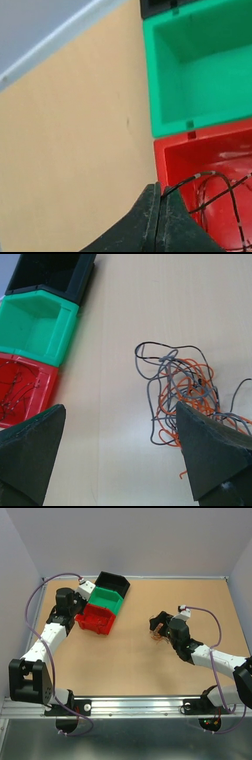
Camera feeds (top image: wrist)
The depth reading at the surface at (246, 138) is 268 millimeters.
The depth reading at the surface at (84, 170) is 414 millimeters.
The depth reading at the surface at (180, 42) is 341 millimeters.
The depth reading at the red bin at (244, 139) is 270 millimeters.
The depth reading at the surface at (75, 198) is 409 millimeters.
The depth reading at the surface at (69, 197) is 413 millimeters.
